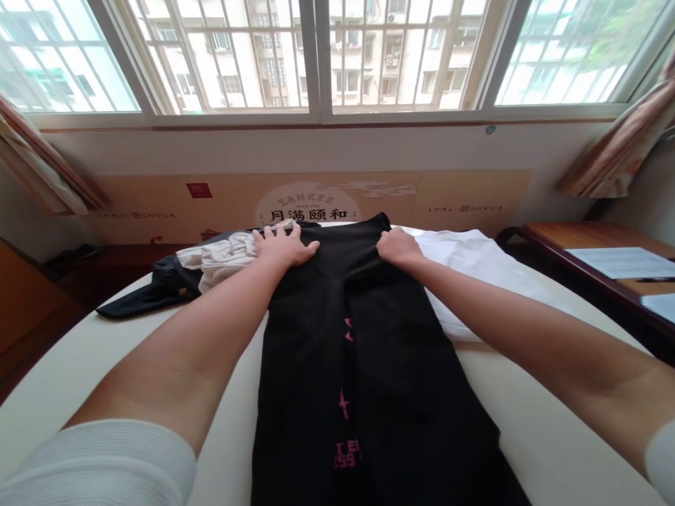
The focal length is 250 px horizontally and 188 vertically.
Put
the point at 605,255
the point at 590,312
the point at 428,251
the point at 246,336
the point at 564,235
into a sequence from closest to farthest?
the point at 246,336, the point at 590,312, the point at 428,251, the point at 605,255, the point at 564,235

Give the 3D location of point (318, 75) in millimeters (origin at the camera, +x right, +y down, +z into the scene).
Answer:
(-79, -955, 963)

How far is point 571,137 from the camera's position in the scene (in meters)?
1.143

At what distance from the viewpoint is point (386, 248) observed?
43.8 centimetres

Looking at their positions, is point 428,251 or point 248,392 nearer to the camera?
point 248,392

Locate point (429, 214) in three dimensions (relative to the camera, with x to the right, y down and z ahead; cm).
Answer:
(51.9, -29.8, 142.5)

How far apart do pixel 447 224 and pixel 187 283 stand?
4.695ft

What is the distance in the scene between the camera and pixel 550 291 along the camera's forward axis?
1.396 feet

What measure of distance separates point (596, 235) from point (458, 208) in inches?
23.49

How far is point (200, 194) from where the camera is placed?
1291mm

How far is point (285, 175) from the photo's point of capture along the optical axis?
3.994 feet

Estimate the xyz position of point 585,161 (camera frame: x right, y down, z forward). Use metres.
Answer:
(1.191, -0.586, 1.198)

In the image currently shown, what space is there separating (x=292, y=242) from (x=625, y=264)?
1214mm

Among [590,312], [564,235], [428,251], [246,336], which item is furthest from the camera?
[564,235]

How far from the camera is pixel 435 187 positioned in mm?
1309

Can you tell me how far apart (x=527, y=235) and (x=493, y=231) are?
11.26 inches

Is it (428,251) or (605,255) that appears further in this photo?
(605,255)

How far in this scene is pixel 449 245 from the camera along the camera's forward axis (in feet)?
1.822

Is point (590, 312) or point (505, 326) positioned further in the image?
point (590, 312)

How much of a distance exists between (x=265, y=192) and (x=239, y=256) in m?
0.972

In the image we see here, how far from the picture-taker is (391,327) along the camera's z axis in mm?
353

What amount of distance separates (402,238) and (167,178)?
51.53 inches

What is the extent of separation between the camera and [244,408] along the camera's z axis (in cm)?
25.9
